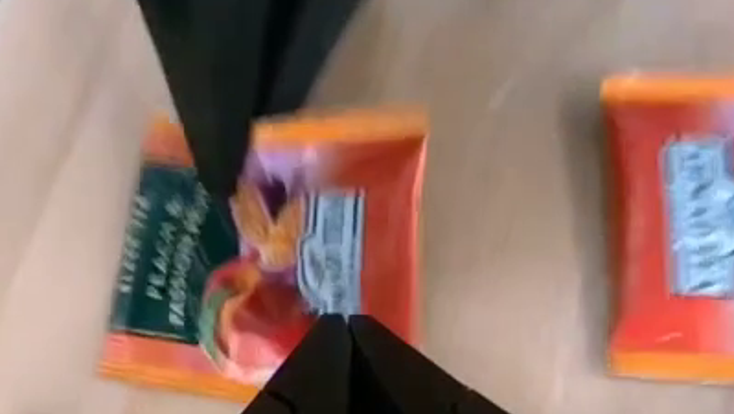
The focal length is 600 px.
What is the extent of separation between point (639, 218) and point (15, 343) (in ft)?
0.454

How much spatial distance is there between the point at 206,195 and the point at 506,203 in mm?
66

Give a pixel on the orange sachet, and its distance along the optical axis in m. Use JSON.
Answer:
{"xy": [269, 253], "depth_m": 0.123}

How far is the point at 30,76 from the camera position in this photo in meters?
0.156

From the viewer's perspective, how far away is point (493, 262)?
0.418ft

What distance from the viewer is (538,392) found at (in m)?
0.117

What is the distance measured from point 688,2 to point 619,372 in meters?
0.086

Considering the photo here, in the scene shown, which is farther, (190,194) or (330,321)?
(190,194)

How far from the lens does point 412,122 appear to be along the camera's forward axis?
0.426 feet

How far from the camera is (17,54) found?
0.159m

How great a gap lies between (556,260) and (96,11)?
5.40 inches

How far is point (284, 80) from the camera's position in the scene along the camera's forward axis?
4.82 inches

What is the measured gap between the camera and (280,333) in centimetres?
11.8

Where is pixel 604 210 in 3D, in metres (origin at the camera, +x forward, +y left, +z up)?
(0.129, -0.049, -0.001)

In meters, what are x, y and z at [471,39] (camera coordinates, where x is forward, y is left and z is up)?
(0.147, -0.024, 0.040)

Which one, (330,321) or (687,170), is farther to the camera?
(687,170)

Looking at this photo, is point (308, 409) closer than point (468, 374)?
Yes

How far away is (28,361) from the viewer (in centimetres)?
12.7
